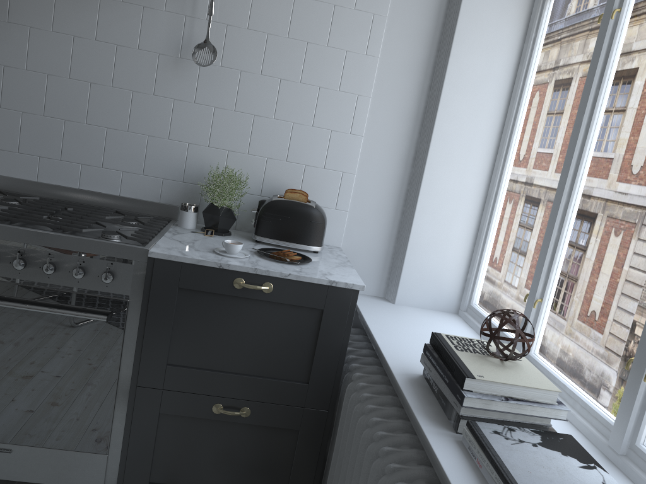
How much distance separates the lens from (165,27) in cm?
226

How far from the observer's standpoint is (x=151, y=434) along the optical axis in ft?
6.36

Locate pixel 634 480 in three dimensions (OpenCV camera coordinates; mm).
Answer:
(741, 567, 1328)

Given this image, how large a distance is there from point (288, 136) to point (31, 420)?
4.71 feet

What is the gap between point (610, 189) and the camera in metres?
1.67

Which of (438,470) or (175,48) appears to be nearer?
(438,470)

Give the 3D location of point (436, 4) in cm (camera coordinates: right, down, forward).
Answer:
(48, -100, 235)

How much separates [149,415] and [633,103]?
183 cm

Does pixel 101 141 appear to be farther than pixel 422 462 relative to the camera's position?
Yes

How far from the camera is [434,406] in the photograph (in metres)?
1.54

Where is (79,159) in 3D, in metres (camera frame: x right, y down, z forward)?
(-1.01, -0.34, 2.32)

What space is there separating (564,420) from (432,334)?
435 mm

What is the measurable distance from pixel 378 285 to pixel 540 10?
134 centimetres

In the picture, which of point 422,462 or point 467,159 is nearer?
point 422,462

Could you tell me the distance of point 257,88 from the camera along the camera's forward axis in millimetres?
2339

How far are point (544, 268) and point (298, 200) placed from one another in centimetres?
96

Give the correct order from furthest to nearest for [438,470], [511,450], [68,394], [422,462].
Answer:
[68,394], [422,462], [438,470], [511,450]

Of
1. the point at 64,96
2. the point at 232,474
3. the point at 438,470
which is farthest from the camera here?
the point at 64,96

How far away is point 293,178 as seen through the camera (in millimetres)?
2428

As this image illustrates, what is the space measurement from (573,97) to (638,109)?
1.22 ft

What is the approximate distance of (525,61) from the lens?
2.30m

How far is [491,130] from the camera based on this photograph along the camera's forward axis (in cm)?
239

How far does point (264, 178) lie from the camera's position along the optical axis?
2.42 metres
